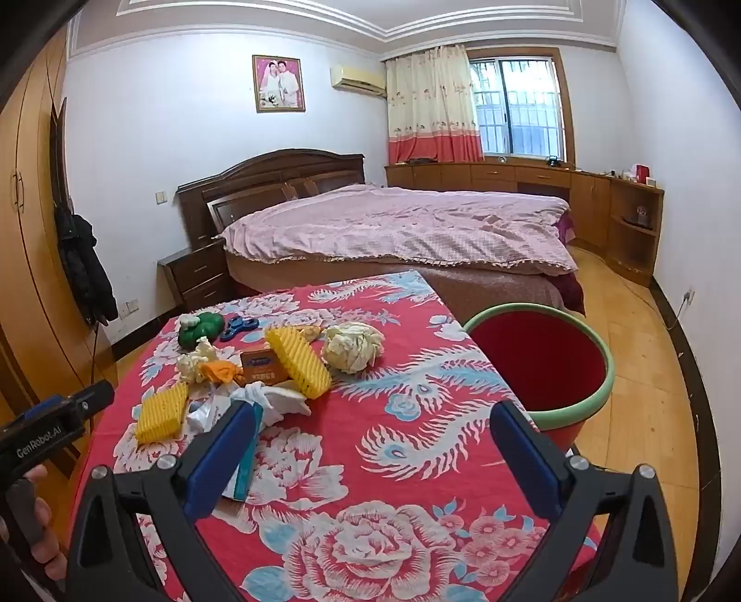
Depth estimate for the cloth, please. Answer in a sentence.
The camera is 21.2 cm from the cloth.
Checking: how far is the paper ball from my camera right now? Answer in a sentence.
It's roughly 30.4 cm from the lens.
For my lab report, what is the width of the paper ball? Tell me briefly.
Somewhere near 6.8 cm.
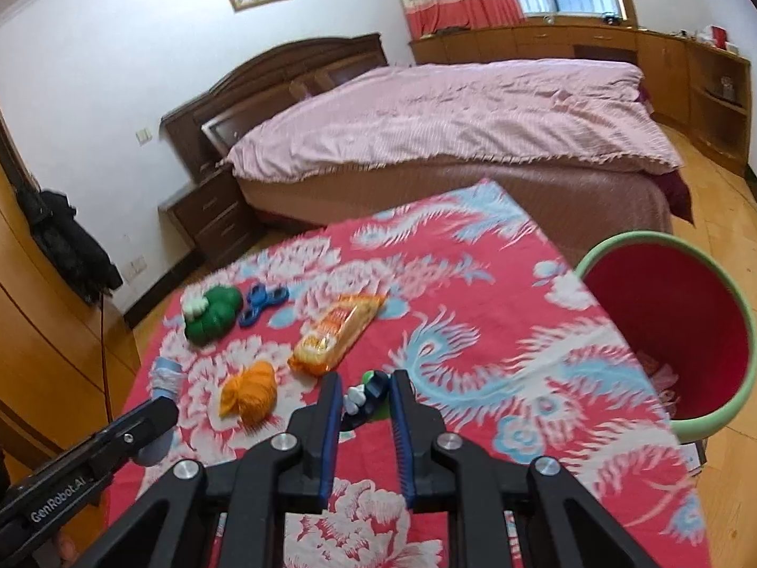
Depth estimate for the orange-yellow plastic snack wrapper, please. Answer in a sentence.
The camera is 28.7 cm from the orange-yellow plastic snack wrapper.
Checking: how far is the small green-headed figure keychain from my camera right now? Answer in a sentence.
It's roughly 12.6 cm from the lens.
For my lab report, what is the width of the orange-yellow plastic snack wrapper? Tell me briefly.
Somewhere near 4.1 cm.
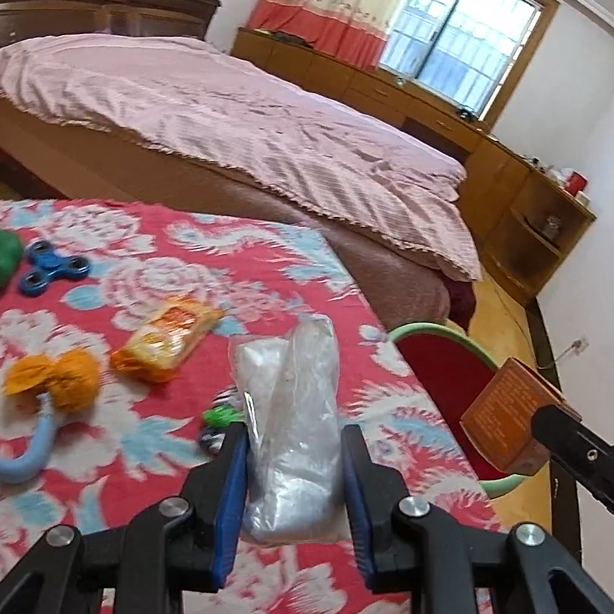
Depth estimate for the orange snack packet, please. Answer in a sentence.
The camera is 27.3 cm from the orange snack packet.
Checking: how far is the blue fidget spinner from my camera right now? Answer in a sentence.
It's roughly 29.0 cm from the lens.
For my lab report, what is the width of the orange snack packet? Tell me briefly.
Somewhere near 4.2 cm.
